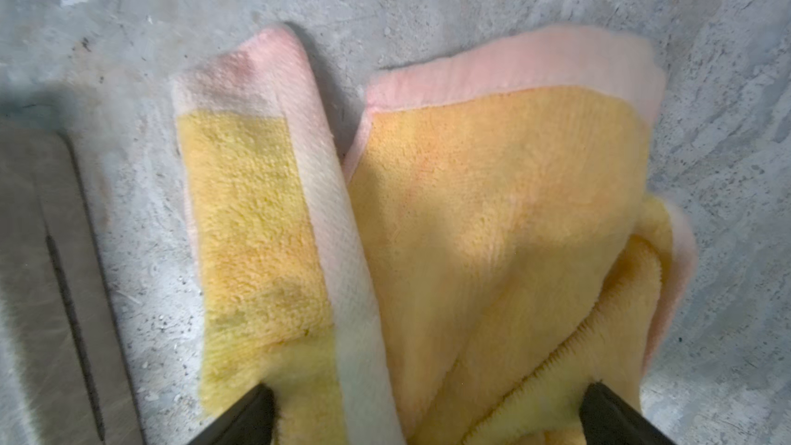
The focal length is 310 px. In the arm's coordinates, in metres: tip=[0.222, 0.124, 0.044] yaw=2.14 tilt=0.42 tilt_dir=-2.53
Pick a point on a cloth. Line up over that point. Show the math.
Cloth: pixel (429, 288)
Where the gripper would land: (439, 405)
Gap right in the image ~ -0.003 m
Gap up in the image ~ 0.032 m
Image right, in the arm's axes = (cos(yaw), sin(yaw)) = (cos(2.14), sin(2.14)) = (-0.539, 0.842)
Image up, in the arm's axes = (-sin(yaw), cos(yaw)) = (-0.842, -0.539)
Move = gap right * image right + gap up * image up = -0.003 * (-0.539, 0.842) + 0.032 * (-0.842, -0.539) = (-0.025, -0.020) m
New position = tip + move = (0.222, 0.124) + (-0.025, -0.020) = (0.197, 0.104) m
Length of the move = sqrt((-0.025)**2 + (-0.020)**2) = 0.032 m
Already lined up (within 0.02 m)? 0.032 >= 0.02, so no
